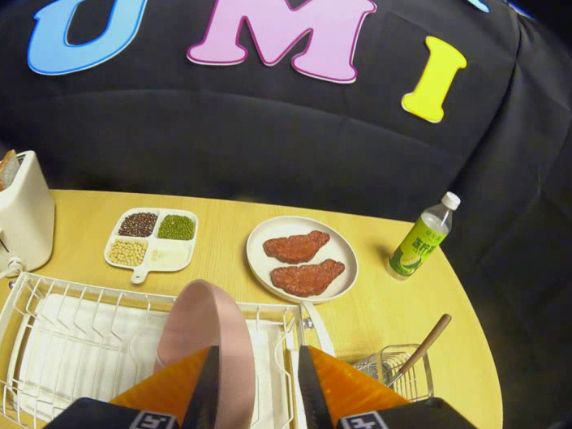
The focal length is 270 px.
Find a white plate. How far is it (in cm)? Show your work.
Pixel: (342, 250)
Opposite edges: (249, 235), (354, 284)
Size in the image = sqrt((354 - 249)**2 + (284 - 235)**2) = 116 px
True size ~ 20.3 cm
Depth = focal length * true size / size in the image = 270 * 20.3 / 116 = 47.2 cm
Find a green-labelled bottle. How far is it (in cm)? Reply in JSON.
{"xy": [422, 238], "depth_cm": 39.7}
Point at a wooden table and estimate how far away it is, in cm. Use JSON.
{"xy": [229, 216], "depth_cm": 52.2}
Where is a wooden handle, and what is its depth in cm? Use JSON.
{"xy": [427, 342], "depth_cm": 24.4}
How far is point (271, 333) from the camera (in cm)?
34.1
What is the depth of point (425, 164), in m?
0.645
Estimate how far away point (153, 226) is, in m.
0.444
